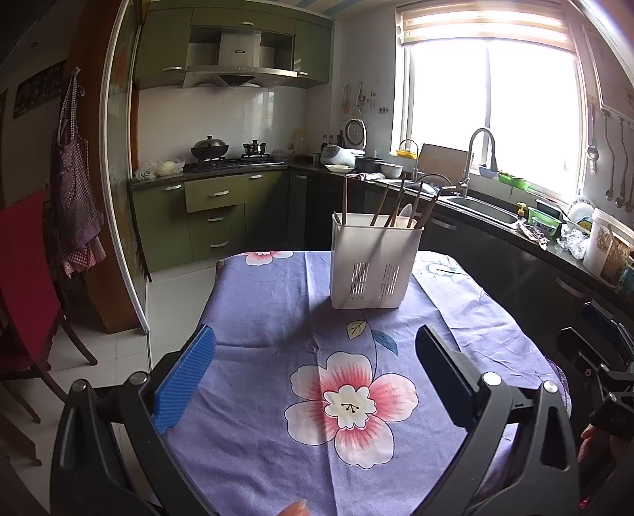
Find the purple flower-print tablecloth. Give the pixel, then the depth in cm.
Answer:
[277,317], 40.2 cm

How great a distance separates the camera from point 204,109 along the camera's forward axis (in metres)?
1.745

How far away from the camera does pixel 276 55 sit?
70.02 inches

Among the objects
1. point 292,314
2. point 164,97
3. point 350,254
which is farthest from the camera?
point 164,97

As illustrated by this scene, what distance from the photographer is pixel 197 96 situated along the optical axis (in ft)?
5.410

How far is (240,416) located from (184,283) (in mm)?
1729

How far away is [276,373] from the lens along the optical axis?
29.9 centimetres

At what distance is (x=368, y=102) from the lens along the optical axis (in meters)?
1.707

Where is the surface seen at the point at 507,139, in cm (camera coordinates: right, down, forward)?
(120.1, -75.3, 102.3)

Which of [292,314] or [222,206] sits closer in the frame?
[292,314]

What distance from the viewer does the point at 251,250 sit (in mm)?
2072

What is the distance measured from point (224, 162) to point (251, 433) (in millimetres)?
2005

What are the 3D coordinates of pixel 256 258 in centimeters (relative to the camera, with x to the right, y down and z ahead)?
(-14.3, -0.3, 58.8)

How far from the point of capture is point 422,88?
1402 millimetres

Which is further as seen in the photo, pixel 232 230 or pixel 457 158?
pixel 232 230

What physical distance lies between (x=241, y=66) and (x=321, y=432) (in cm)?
215.6

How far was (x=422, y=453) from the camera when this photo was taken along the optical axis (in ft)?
0.620

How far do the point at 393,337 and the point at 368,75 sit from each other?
2.120 metres
